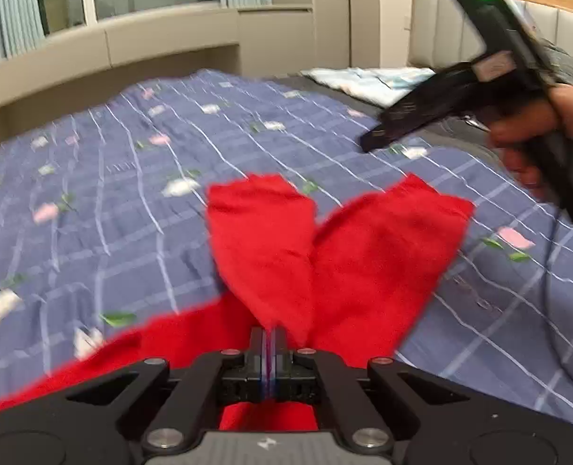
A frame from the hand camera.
How far away does the spot at (x=347, y=145) sit from the point where this was shot in cm? Round it. Say it as you would aloud. fifty-four centimetres
Which of the spot at (x=420, y=75) and the spot at (x=226, y=106) is at the greater distance from the camera? the spot at (x=420, y=75)
What's the depth to the blue checked bedspread @ (x=86, y=218) in cm? Round it. Say it as you would aloud. forty-one centimetres
Estimate the distance from the camera to the spot at (x=151, y=27). Report lengths in cm. Round it. Say it as you would aloud. one hundred thirty-five centimetres
